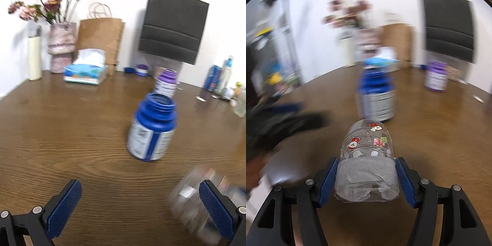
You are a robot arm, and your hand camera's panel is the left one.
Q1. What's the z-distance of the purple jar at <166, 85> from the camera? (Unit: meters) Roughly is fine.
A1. approximately 0.39 m

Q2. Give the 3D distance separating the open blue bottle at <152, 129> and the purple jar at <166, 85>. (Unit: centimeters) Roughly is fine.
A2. approximately 26 cm

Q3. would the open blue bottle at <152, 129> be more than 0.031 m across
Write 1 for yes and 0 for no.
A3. 1

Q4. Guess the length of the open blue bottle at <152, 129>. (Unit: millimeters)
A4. approximately 106 mm

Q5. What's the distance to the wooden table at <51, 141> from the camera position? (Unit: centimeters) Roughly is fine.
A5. approximately 22 cm

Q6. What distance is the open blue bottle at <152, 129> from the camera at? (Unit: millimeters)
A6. approximately 186 mm

